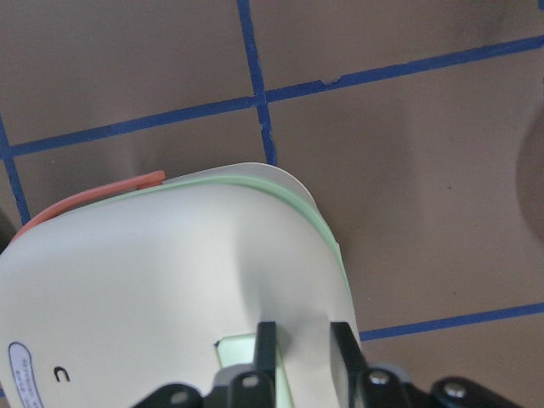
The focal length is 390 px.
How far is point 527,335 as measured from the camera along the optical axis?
0.37m

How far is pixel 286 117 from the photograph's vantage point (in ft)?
1.13

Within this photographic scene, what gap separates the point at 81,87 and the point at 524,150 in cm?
39.3

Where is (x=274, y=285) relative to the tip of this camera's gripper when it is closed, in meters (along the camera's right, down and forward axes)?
(-0.012, -0.023, 0.013)

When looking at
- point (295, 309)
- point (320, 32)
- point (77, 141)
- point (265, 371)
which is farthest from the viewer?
point (77, 141)

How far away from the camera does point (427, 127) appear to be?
342mm

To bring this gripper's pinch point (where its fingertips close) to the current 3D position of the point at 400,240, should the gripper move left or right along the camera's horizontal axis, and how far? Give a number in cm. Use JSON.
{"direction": "right", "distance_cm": 10.3}

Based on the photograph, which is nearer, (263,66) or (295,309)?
(295,309)

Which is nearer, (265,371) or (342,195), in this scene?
(265,371)

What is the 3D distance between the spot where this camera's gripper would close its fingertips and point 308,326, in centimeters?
1.4

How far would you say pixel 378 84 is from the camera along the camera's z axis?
0.34 metres

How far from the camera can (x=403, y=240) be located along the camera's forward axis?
1.185 ft

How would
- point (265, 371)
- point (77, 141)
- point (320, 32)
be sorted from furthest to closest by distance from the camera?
point (77, 141), point (320, 32), point (265, 371)

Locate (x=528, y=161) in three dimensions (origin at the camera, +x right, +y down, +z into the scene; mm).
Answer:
(221, -35, 344)

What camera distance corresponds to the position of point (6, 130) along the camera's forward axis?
35.6cm

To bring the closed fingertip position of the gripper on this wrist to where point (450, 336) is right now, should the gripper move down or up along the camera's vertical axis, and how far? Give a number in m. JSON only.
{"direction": "down", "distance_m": 0.070}

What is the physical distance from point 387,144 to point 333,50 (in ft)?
0.30

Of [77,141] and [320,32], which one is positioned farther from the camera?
[77,141]

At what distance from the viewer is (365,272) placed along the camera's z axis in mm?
368

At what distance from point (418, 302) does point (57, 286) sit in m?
0.31

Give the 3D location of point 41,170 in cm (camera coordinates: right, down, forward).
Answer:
(-21.8, -2.9, 36.2)

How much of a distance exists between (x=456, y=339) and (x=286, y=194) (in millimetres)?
284

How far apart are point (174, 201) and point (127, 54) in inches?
8.44

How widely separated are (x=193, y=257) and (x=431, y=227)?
255mm

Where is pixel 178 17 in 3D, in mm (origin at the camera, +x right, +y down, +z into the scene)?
(-83, -156, 332)

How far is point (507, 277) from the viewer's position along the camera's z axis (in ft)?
1.20

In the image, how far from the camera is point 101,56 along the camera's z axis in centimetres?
34.0
